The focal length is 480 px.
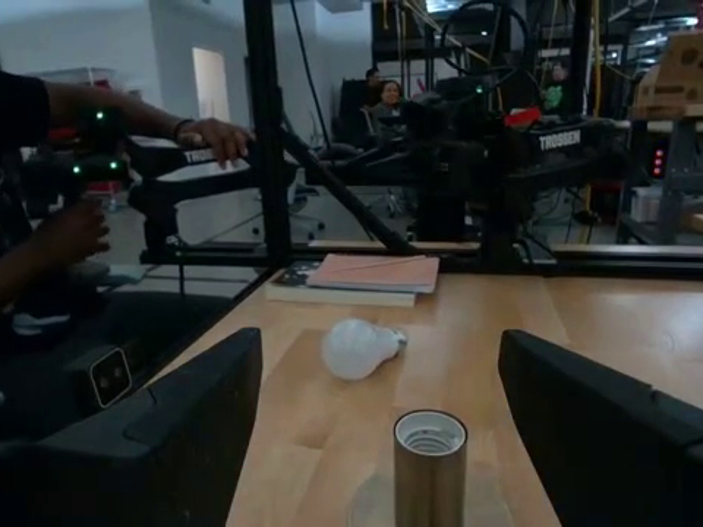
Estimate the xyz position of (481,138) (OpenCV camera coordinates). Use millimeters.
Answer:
(173, -168, 645)

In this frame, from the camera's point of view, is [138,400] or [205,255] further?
[205,255]

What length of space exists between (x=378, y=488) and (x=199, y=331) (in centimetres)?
33.5

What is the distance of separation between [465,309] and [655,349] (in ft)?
0.68

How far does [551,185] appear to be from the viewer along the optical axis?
24.84 inches

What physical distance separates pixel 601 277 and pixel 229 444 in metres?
0.73

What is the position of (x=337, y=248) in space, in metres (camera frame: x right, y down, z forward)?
(-0.026, -0.028, 0.859)

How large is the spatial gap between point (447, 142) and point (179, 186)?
49.3 cm

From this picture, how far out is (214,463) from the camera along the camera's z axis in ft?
0.25

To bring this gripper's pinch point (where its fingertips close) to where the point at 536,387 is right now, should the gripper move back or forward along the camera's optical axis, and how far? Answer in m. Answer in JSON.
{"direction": "back", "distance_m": 0.018}

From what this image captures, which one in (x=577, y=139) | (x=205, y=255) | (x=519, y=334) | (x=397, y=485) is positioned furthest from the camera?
(x=205, y=255)

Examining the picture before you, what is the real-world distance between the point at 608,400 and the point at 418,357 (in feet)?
1.45

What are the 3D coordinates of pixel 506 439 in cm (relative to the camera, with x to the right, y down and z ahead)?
(12.1, 13.9, 37.8)

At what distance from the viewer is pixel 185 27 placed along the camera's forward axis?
188.31 inches

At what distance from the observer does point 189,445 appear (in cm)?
6.7

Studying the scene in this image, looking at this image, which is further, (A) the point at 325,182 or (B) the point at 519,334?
(A) the point at 325,182

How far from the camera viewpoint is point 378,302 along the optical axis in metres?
0.65

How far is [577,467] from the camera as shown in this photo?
7.9cm

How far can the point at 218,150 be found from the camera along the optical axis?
0.81 metres

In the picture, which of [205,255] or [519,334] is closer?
[519,334]

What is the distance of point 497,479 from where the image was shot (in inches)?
13.39

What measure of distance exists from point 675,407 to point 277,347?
0.49 m

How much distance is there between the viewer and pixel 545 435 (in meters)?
0.09

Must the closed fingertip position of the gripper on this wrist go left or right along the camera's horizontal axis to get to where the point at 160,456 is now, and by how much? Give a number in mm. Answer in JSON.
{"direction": "left", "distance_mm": 31}

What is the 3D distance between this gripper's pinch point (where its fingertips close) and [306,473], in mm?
282

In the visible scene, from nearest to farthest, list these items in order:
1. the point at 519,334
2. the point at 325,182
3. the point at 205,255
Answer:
the point at 519,334 < the point at 325,182 < the point at 205,255

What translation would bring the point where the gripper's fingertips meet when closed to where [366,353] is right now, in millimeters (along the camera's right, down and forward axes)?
(7, 66, 342)
